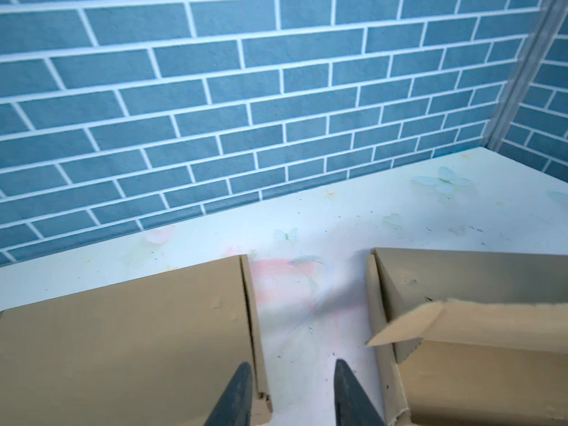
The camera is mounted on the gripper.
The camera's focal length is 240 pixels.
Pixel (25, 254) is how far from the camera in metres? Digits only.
0.444
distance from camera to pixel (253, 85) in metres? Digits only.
0.420
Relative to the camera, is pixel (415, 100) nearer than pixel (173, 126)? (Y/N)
N.
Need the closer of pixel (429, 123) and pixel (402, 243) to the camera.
pixel (402, 243)
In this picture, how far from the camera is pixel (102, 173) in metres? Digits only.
0.419
